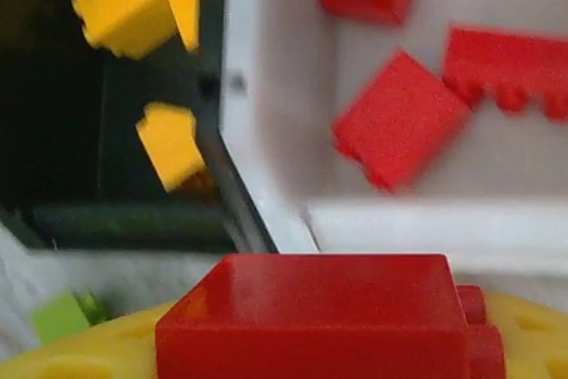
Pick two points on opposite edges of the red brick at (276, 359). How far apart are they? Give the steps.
Real span ~ 3.2 cm
Edges: (157, 359), (471, 359)
Apparent span = 471 - 157 = 314 px
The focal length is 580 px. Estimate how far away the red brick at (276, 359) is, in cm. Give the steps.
Distance from the camera = focal length * real span / apparent span = 580 * 3.2 / 314 = 5.9 cm
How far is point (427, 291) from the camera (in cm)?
6.8
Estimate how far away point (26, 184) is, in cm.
24.0
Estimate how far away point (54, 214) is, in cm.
23.2
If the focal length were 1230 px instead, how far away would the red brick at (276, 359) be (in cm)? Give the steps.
Distance from the camera = focal length * real span / apparent span = 1230 * 3.2 / 314 = 12.5 cm
